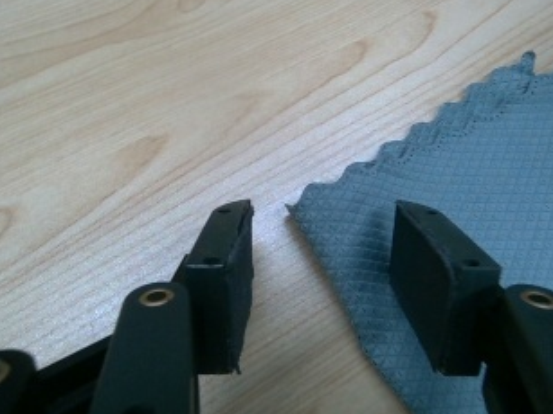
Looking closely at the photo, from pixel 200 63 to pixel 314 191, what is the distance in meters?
0.07

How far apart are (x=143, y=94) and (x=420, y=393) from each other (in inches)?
4.95

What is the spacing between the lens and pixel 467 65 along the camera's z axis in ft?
0.47

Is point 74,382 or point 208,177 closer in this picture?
point 74,382

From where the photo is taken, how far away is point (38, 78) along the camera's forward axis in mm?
144

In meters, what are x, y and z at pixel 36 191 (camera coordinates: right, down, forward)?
(-0.075, -0.005, 0.123)

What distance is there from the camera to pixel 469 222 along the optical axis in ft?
0.33

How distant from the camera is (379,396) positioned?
0.09 m

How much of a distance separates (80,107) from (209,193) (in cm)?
5.9

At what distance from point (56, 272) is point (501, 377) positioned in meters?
0.11

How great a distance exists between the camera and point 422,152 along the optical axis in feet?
0.37

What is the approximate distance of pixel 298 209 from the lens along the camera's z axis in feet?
0.35

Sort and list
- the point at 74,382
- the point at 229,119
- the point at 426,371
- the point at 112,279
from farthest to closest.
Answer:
the point at 229,119 → the point at 112,279 → the point at 426,371 → the point at 74,382

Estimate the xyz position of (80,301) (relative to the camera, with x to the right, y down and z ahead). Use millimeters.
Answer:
(-54, 26, 108)

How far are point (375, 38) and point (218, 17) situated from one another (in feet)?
0.20

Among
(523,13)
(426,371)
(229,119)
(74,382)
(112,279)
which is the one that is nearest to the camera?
(74,382)

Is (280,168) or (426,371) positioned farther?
(280,168)

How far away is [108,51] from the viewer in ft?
0.49

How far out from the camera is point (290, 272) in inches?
4.34

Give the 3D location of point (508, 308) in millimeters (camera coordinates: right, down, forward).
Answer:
(37, 16, 61)

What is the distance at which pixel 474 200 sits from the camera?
103mm

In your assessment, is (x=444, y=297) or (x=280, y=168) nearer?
(x=444, y=297)

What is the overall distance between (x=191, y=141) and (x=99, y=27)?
68mm
